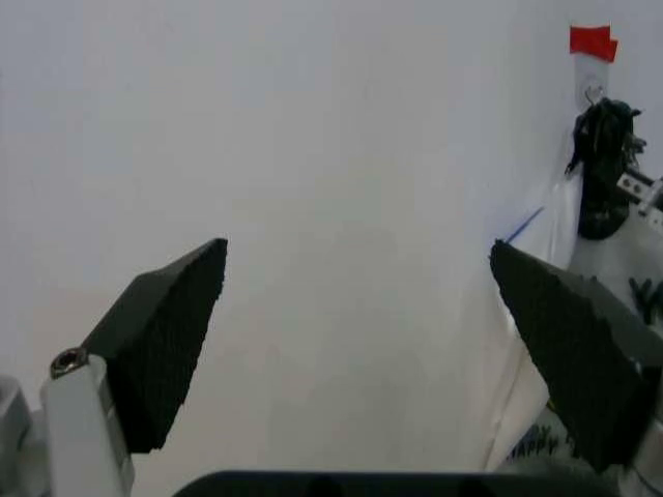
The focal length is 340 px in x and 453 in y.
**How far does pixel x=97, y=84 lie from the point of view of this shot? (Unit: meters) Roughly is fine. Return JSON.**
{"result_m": 0.41}

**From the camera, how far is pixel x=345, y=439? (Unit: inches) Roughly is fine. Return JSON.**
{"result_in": 17}

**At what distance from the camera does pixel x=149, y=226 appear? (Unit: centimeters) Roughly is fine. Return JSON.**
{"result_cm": 41}

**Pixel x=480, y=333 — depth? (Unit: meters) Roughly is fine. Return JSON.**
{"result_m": 0.43}

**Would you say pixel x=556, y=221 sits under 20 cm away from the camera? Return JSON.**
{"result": false}

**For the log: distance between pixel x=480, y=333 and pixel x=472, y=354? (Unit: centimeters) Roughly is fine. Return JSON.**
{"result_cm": 2}

